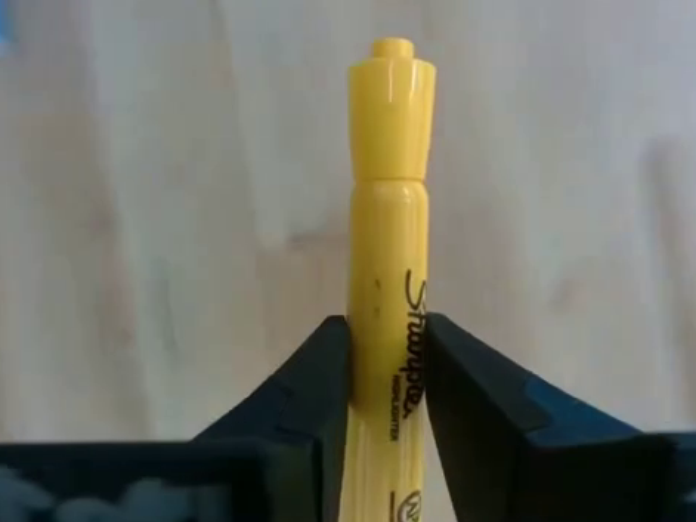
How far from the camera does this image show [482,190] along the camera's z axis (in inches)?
6.01

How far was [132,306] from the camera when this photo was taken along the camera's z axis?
152mm

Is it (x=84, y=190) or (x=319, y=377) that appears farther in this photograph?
(x=84, y=190)

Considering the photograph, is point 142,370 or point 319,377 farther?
point 142,370

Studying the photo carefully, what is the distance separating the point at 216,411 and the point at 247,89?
102 millimetres

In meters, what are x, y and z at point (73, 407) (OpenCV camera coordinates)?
(-0.087, 0.046, 0.152)

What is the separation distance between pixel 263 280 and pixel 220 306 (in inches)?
0.63

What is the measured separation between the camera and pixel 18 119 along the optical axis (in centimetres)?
15.1

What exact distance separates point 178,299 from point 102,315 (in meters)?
0.025

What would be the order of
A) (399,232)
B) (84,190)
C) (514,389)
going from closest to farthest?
(514,389) < (399,232) < (84,190)

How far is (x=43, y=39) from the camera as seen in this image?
151mm

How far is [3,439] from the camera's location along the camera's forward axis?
15.1 cm

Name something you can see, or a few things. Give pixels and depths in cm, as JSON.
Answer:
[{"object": "yellow marker", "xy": [386, 218], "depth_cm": 9.2}]

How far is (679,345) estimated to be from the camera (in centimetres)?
15.3

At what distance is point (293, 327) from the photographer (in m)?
0.152

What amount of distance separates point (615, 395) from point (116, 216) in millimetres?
169

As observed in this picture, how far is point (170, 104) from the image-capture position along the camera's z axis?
0.152 metres

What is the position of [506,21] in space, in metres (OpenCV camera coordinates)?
(0.051, -0.077, 0.153)
